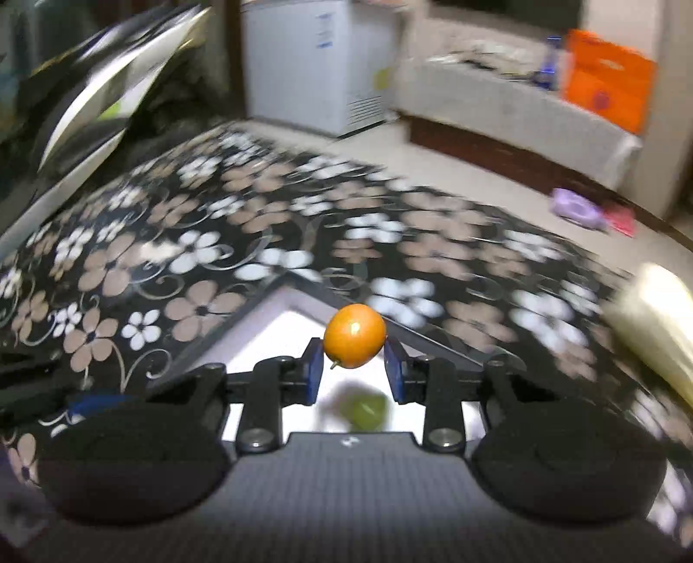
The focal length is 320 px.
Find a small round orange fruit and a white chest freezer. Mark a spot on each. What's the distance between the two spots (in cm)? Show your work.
Small round orange fruit: at (354, 335), depth ≈ 13.5 cm
White chest freezer: at (318, 61), depth ≈ 150.1 cm
Difference in the image plane ≈ 116.4 cm
Depth difference = 150.1 - 13.5 = 136.6 cm
Total distance = √(difference in the image plane² + depth difference²) = √(116.4² + 136.6²) = 179.5 cm
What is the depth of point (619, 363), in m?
0.222
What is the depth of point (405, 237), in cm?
35.2
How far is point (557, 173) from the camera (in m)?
1.300
